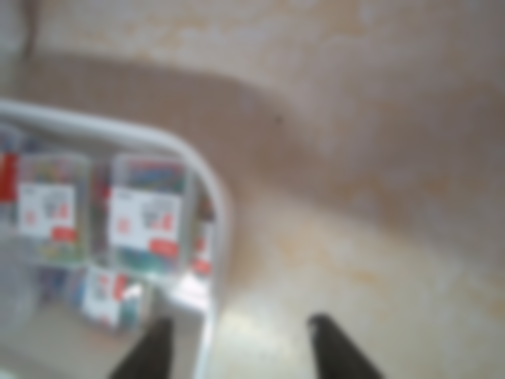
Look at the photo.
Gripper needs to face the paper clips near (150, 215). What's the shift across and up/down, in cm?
Shift 5.4 centimeters to the left and 2.1 centimeters up.
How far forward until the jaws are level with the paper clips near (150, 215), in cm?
That'd be 5.7 centimeters.
